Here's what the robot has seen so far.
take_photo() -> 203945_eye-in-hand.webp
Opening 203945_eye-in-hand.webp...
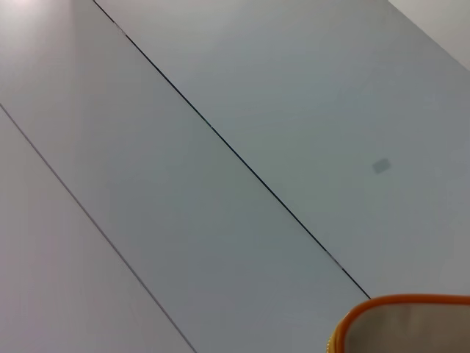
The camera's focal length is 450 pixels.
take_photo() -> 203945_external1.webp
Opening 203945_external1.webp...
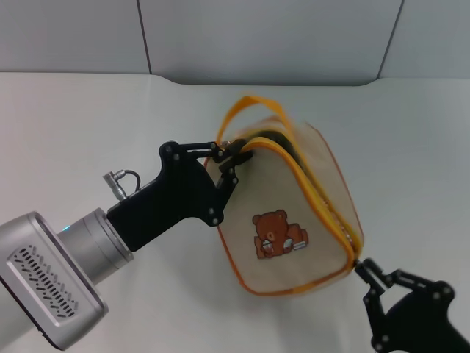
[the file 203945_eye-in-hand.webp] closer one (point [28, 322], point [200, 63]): point [28, 322]
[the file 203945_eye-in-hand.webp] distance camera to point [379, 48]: 745 millimetres
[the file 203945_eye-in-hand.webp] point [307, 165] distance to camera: 847 millimetres
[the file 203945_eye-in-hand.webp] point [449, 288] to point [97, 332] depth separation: 269 millimetres
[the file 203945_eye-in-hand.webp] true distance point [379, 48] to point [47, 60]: 564 millimetres
